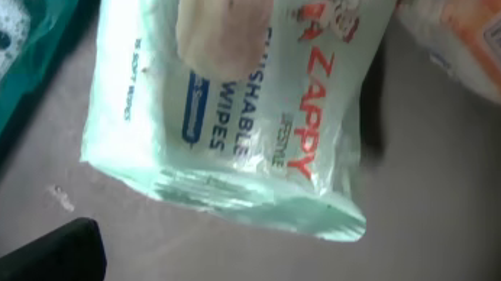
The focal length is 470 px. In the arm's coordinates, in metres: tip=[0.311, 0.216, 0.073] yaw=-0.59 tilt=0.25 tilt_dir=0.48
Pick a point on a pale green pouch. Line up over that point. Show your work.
Pale green pouch: pixel (238, 149)
Going straight down, the gripper lands at: (308, 195)
Gap right in the picture ≈ -0.017 m
Gap up in the picture ≈ 0.014 m
Picture right, in the arm's axes = (cos(yaw), sin(yaw)) = (cos(-0.59), sin(-0.59)) = (0.831, -0.556)
Picture up, in the arm's axes = (-sin(yaw), cos(yaw)) = (0.556, 0.831)
Move = gap right × picture right + gap up × picture up = -0.017 × (0.831, -0.556) + 0.014 × (0.556, 0.831) = (-0.006, 0.021) m
New position = tip + move = (0.311, 0.216) + (-0.006, 0.021) = (0.305, 0.237) m
Length of the move = √((-0.006)² + 0.021²) = 0.022 m
Lined up to begin with (within 0.02 m)? 0.022 ≥ 0.02, so no
